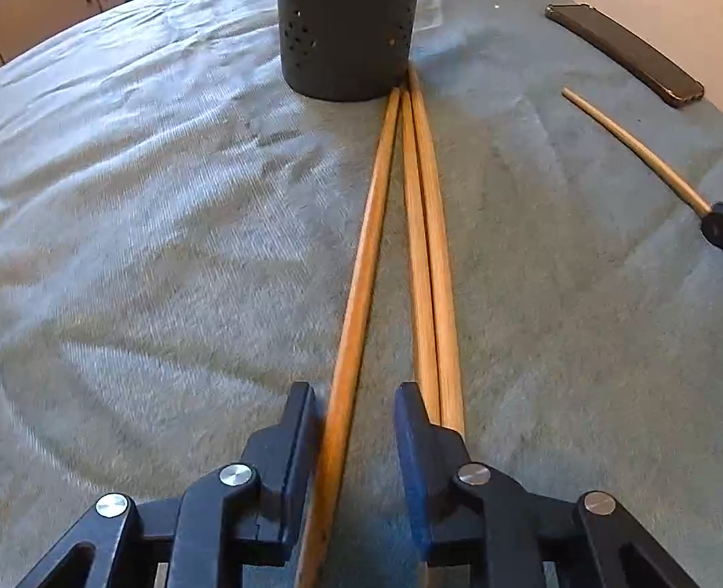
Is the dark utensil holder at (349, 8) less than 8 cm from the camera?

No.

Compute the depth of the cloth-covered table at (124, 243) in camera coordinates. (in cm) Number only.

15.8

Is pixel (99, 308) less than 20 cm away from where the picture was taken?

Yes.

So how far away from us is pixel (349, 192) in this picture (cm)? Number only.

17.3

